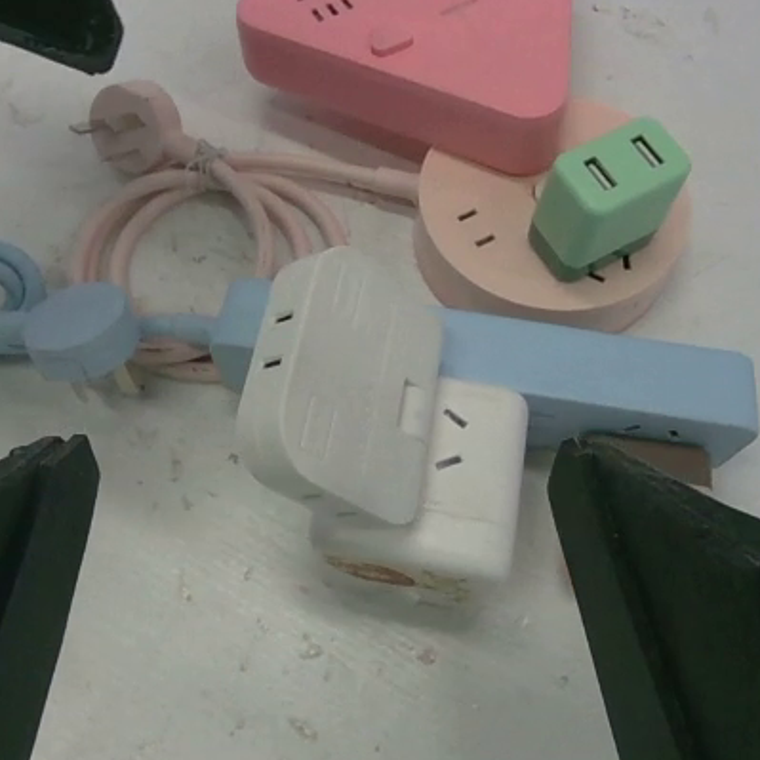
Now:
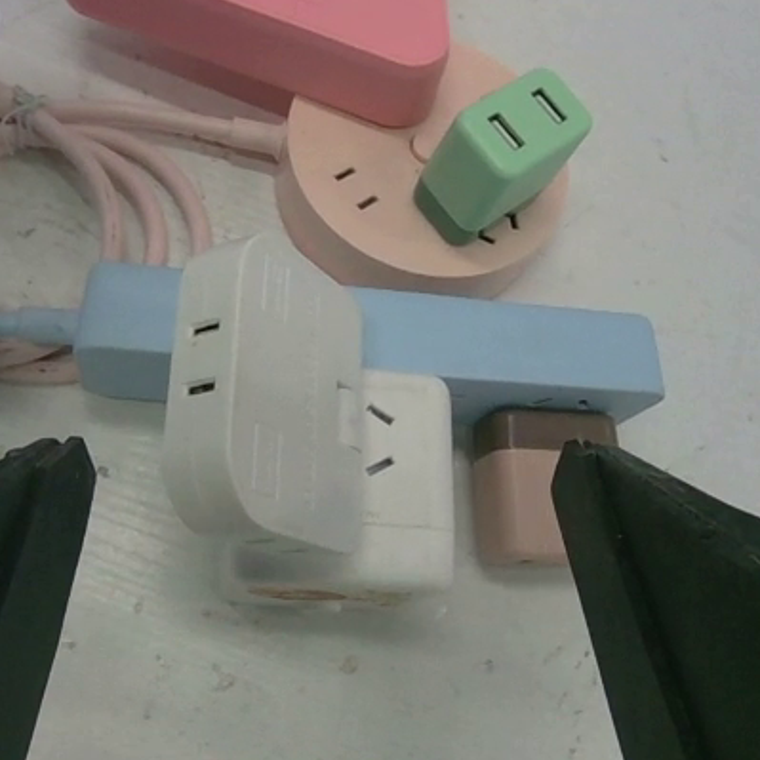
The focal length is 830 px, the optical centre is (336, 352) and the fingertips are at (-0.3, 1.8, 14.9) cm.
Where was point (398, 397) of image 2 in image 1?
[473, 404]
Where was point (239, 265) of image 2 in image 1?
[315, 267]
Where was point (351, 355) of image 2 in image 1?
[425, 359]
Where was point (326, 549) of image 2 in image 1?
[378, 518]
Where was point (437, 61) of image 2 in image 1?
[551, 114]
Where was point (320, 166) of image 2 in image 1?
[446, 208]
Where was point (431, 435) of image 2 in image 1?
[502, 441]
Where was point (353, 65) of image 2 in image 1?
[475, 119]
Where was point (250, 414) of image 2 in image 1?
[307, 387]
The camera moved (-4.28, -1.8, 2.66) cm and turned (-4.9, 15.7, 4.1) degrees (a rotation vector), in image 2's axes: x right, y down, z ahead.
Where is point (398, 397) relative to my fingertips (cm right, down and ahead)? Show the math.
Same point in image 1: (473, 404)
Lens distortion: small
Without the rotation = (473, 404) rotated by (4.9, -15.7, -4.1) degrees = (245, 331)
Disparity in x = 245 - 398 = -153 px
Pixels from centre = 245 - 336 = -91 px
Depth = (focal length * move right - pixels from centre * move ahead) / disparity = (830 * (-4.28) - (-91) * 2.66) / (-153) = (-3552.4 - (-242.06)) / (-153) = -3310.34 / (-153) = 21.6 cm
Right of the camera = (x - centre x) * depth / focal length = (398 - 336) * 21.6 / 830 = 1.6 cm
Down from the camera = (y - centre y) * depth / focal length = (397 - 352) * 21.6 / 830 = 1.2 cm
Offset = (right, down, depth) - fingertips = (1.6, 1.2, 21.6) - (-0.3, 1.8, 14.9) = (1.9, -0.6, 6.7) cm
Between the fingers? no
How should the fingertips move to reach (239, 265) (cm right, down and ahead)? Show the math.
Same point in image 1: (315, 267)
Lens distortion: small
Without the rotation = (315, 267) rotated by (4.9, -15.7, -4.1) degrees = (69, 199)
Disparity in x = 69 - 239 = -170 px
Pixels from centre = 69 - 336 = -267 px
Depth = (focal length * move right - pixels from centre * move ahead) / disparity = (830 * (-4.28) - (-267) * 2.66) / (-170) = (-3552.4 - (-710.22)) / (-170) = -2842.18 / (-170) = 16.7 cm
Right of the camera = (x - centre x) * depth / focal length = (239 - 336) * 16.7 / 830 = -2.0 cm
Down from the camera = (y - centre y) * depth / focal length = (265 - 352) * 16.7 / 830 = -1.8 cm
Offset = (right, down, depth) - fingertips = (-2.0, -1.8, 16.7) - (-0.3, 1.8, 14.9) = (-1.7, -3.6, 1.8) cm
Between the fingers? no
